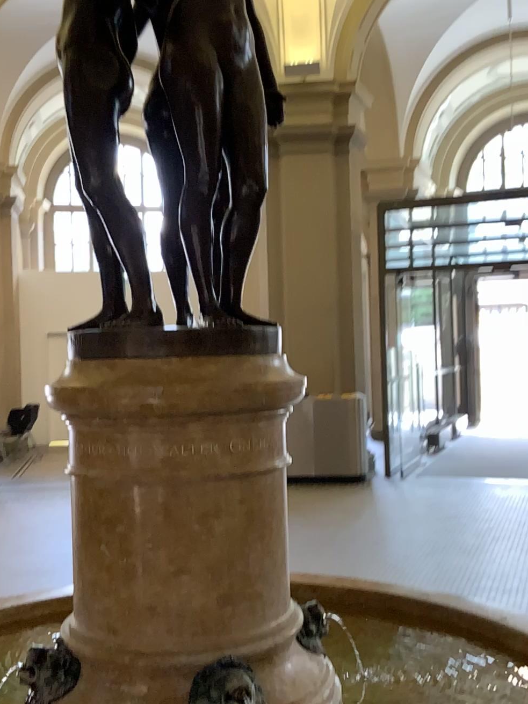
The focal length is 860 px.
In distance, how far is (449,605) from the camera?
7.59 ft

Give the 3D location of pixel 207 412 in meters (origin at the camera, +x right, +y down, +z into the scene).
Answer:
(-0.10, 0.11, 1.59)

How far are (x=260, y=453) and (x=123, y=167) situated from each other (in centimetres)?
66

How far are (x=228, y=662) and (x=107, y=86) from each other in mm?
1120

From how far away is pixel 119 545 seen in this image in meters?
1.60

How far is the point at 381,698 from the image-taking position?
74.1 inches

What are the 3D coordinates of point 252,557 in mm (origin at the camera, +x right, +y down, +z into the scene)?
(-23, 394, 1650)

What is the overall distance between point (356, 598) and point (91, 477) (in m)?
1.05

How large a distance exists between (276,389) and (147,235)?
0.42 meters

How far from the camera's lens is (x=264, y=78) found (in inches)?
69.7

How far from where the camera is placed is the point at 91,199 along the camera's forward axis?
1.69 metres

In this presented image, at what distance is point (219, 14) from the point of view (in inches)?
64.1

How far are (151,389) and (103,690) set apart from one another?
57cm

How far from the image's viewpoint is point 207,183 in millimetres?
1629

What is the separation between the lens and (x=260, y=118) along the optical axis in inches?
67.2

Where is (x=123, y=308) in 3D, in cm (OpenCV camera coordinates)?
(-28, -9, 173)

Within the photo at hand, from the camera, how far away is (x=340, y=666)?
6.00 ft
